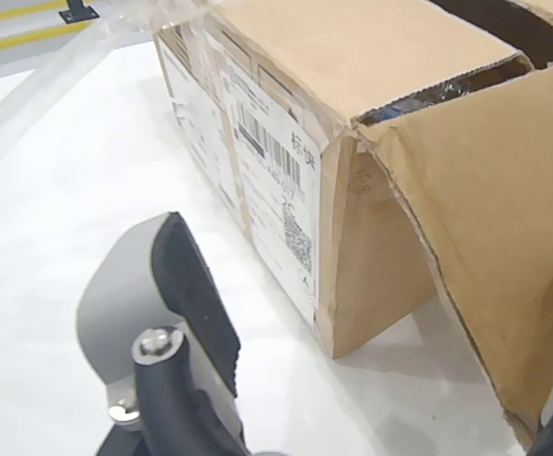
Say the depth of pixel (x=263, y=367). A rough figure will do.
Approximately 24 cm
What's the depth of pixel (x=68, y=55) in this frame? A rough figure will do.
Approximately 20 cm
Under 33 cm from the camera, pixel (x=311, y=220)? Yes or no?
Yes
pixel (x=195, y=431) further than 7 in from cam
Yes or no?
No
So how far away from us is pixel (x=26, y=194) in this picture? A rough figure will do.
Approximately 35 cm
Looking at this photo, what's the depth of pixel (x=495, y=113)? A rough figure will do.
Approximately 12 cm
